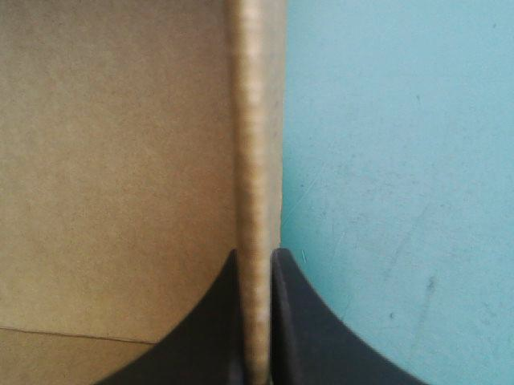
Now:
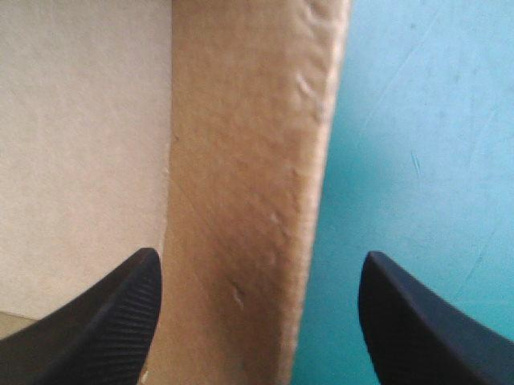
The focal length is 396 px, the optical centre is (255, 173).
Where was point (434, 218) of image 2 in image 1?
hidden
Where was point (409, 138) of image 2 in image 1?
[301, 242]
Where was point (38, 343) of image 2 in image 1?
on the gripper
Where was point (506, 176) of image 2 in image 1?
[353, 270]
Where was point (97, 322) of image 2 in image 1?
on the gripper
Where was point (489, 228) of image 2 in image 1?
[345, 302]
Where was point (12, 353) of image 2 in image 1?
on the gripper
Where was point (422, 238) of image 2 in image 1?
hidden
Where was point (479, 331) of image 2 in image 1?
on the gripper
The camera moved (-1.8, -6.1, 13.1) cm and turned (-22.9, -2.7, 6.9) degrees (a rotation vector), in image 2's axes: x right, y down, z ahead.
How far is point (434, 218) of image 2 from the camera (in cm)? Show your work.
Same point in image 1: hidden, so can't triangulate
Depth by eye ≈ 18.1 cm
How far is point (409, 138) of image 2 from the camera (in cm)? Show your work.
Same point in image 1: (301, 242)
Lens distortion: small
Without the rotation = (301, 242) rotated by (22.9, 2.7, -6.9) degrees = (319, 74)
Shift in x = 319 − 409 = -90 px
Pixels from centre = 319 − 255 = 64 px
Depth = (focal length × move right − pixels from centre × move ahead) / shift = (396 × (-1.8) − 64 × 13.1) / (-90) = (-712.8 − 838.4) / (-90) = -1551.2 / (-90) = 17.2 cm
